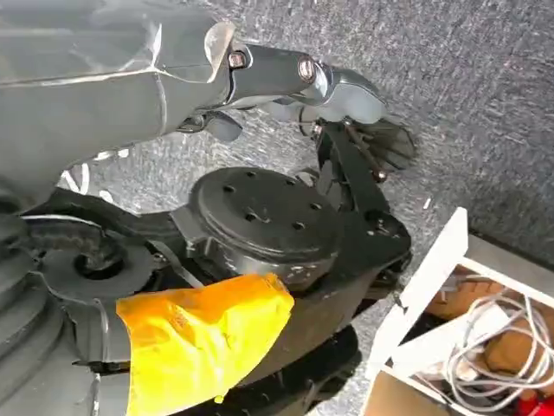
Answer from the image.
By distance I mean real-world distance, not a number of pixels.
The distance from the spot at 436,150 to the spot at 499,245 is 21.1 centimetres.
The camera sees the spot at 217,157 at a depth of 90.2 centimetres.
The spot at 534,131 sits 58.9 centimetres from the camera.
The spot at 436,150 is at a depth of 66.7 centimetres.
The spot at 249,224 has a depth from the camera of 23.6 centimetres.
